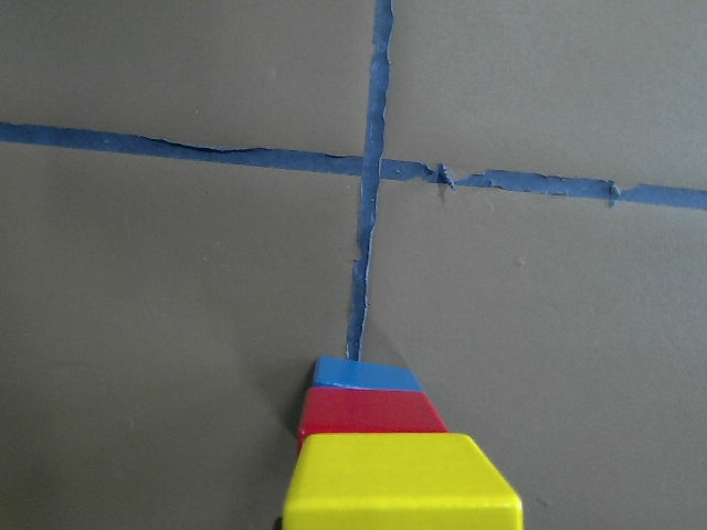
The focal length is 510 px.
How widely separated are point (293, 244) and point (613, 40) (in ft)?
0.641

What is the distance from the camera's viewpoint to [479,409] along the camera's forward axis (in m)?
0.268

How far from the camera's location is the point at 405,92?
0.859ft

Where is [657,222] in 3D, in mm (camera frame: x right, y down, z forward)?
(158, -24, 267)

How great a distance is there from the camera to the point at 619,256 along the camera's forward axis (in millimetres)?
267

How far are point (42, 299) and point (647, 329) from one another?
313 mm

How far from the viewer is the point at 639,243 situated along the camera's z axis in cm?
26.7

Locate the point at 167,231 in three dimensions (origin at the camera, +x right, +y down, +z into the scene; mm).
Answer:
(-95, -19, 262)

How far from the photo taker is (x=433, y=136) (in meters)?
0.263

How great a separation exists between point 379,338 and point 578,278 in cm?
10.8

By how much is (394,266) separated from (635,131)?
143 millimetres

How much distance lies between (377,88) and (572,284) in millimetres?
143

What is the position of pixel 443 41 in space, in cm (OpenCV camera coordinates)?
(4.6, -11.5, 26.2)

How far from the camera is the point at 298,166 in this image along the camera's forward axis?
262mm

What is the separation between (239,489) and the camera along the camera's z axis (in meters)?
0.267

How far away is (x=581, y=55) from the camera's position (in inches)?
10.36

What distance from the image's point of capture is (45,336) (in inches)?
10.32

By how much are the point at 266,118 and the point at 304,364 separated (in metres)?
0.128
